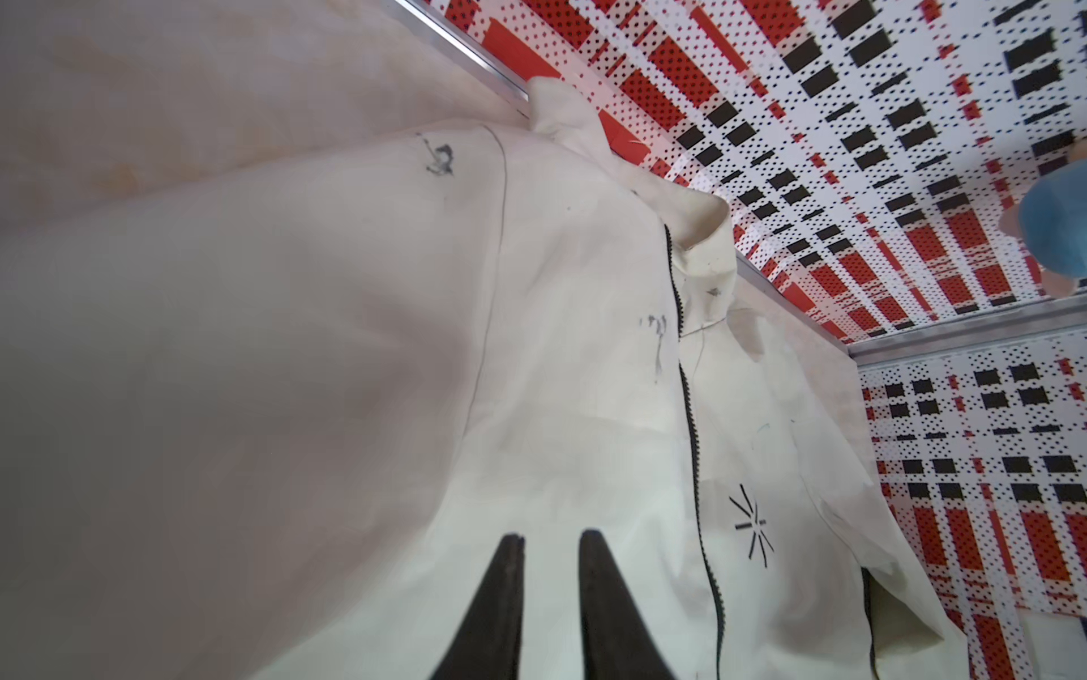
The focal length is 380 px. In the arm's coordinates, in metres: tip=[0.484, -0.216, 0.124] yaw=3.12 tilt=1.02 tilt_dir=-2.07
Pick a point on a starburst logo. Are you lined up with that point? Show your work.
Starburst logo: at (749, 511)
Going straight down, the gripper lands at: (421, 531)
Gap right in the picture ~ 0.238 m
Gap up in the picture ~ 0.004 m
Picture right, in the arm's axes = (cos(yaw), sin(yaw)) = (cos(3.12), sin(3.12)) = (-1.000, 0.022)
Picture up, in the arm's axes = (-sin(yaw), cos(yaw)) = (-0.022, -1.000)
Move = gap right * picture right + gap up * picture up = 0.238 * (-1.000, 0.022) + 0.004 * (-0.022, -1.000) = (-0.238, 0.001) m
Target = tip + move = (0.484, -0.216) + (-0.238, 0.001) = (0.246, -0.215) m
Distance to move = sqrt((-0.238)**2 + 0.001**2) = 0.238 m
Lined up (within 0.02 m)? 0.238 >= 0.02, so no
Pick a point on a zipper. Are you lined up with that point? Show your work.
Zipper: at (719, 605)
Going straight down, the gripper lands at: (421, 531)
Gap right in the picture ~ 0.180 m
Gap up in the picture ~ -0.044 m
Picture right, in the arm's axes = (cos(yaw), sin(yaw)) = (cos(3.12), sin(3.12)) = (-1.000, 0.022)
Picture up, in the arm's axes = (-sin(yaw), cos(yaw)) = (-0.022, -1.000)
Move = gap right * picture right + gap up * picture up = 0.180 * (-1.000, 0.022) + (-0.044) * (-0.022, -1.000) = (-0.179, 0.048) m
Target = tip + move = (0.484, -0.216) + (-0.179, 0.048) = (0.305, -0.168) m
Distance to move = sqrt((-0.179)**2 + 0.048**2) = 0.185 m
Lined up (within 0.02 m)? 0.185 >= 0.02, so no
